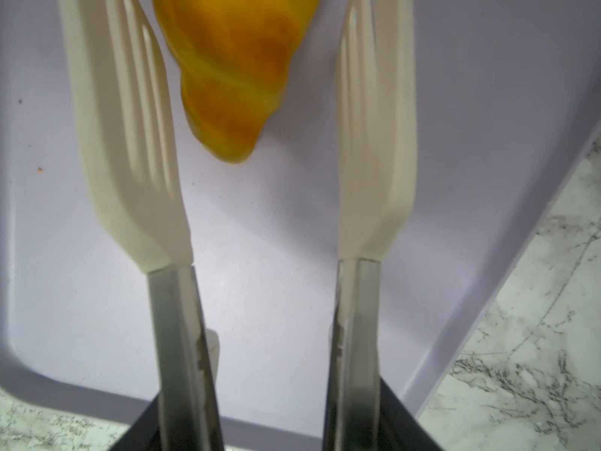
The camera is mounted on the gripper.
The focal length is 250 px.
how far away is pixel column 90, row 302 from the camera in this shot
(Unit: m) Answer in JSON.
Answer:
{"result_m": 0.139}
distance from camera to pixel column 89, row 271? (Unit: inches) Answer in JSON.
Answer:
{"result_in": 5.2}
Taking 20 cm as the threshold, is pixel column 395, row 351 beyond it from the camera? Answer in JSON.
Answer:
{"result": false}
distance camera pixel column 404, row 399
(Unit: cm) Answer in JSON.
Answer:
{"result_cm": 18.4}
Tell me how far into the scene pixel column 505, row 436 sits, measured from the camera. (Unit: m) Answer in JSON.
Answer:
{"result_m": 0.215}
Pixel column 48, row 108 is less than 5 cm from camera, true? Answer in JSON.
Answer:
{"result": false}
